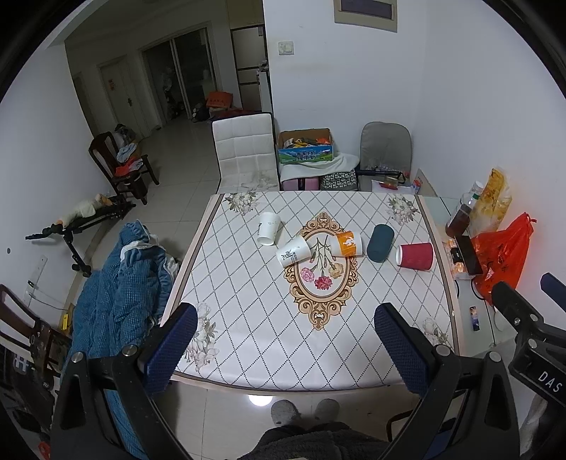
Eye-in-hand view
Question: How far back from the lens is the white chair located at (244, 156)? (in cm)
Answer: The white chair located at (244, 156) sits about 135.0 cm away.

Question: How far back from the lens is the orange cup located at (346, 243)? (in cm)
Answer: That's 58.9 cm.

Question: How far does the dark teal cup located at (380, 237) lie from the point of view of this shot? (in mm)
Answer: The camera is 601 mm from the dark teal cup located at (380, 237).

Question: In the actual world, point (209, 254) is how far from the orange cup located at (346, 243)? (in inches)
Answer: Around 16.7 in.

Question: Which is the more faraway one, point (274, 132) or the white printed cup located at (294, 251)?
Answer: I think point (274, 132).

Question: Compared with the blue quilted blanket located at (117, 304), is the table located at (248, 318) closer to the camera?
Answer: Yes

